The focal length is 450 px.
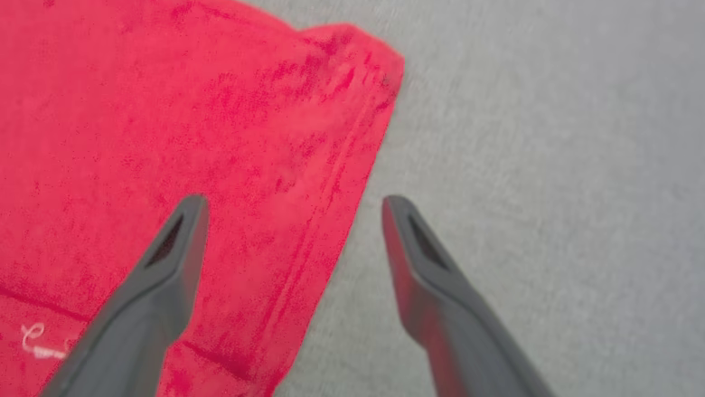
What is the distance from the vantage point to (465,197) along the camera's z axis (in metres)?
0.230

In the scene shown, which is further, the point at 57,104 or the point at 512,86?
the point at 512,86

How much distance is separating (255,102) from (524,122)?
145mm

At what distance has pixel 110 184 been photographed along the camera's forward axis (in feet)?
0.620

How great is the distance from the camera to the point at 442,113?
0.242 meters

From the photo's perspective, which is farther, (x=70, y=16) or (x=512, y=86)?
(x=512, y=86)

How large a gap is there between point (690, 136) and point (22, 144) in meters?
0.362

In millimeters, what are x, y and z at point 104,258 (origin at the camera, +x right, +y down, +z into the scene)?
(-107, 26, 179)

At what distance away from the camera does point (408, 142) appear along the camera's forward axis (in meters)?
0.232

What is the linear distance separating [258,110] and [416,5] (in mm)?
119

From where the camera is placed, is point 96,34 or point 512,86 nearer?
point 96,34

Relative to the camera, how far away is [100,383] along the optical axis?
2.37 inches

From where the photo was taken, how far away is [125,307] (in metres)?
0.071

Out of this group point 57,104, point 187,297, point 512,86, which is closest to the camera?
point 187,297

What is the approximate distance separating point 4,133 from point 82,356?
0.597 feet

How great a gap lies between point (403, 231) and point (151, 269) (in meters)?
0.052

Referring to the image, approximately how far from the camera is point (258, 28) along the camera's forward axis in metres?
0.228

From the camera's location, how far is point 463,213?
0.744 ft

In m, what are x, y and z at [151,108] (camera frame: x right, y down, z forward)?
(-0.098, -0.044, 0.204)

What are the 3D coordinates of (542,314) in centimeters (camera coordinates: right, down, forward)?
(8.7, 5.3, 22.2)

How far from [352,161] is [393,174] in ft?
0.070

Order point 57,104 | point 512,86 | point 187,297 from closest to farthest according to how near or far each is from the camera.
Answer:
point 187,297 → point 57,104 → point 512,86

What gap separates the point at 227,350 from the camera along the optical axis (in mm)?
182
